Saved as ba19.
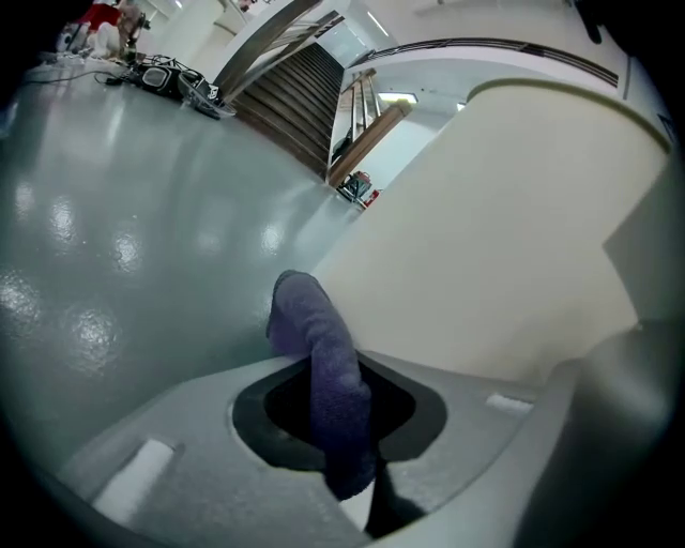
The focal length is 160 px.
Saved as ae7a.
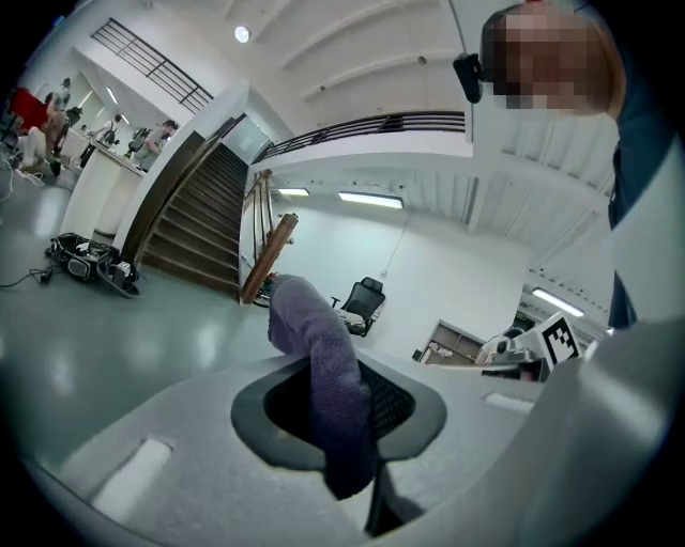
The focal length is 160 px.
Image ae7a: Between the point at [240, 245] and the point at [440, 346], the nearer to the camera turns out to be the point at [440, 346].
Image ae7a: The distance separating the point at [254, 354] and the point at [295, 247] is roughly 2.99 metres.
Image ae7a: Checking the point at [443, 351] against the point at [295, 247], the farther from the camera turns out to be the point at [295, 247].
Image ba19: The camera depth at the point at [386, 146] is 2.93 metres.
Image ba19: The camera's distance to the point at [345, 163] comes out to 1.55 metres.
